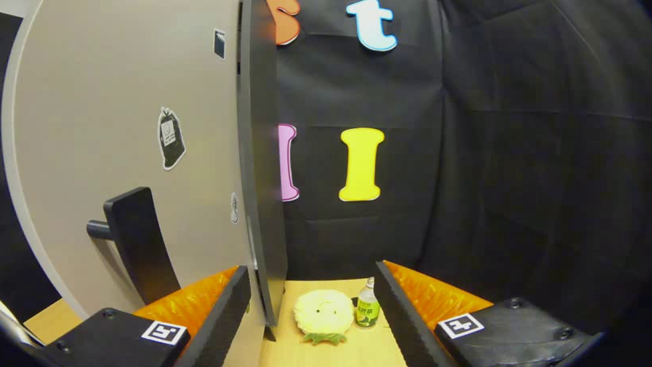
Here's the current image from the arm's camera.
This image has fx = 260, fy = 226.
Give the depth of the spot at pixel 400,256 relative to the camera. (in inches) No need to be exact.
approximately 42 inches

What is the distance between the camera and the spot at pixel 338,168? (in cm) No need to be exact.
approximately 94 centimeters

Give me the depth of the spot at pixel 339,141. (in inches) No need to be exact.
approximately 36 inches

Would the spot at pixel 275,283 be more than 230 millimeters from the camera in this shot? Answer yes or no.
yes

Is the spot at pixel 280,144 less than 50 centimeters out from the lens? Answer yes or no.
no

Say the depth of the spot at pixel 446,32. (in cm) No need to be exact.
approximately 77 centimeters

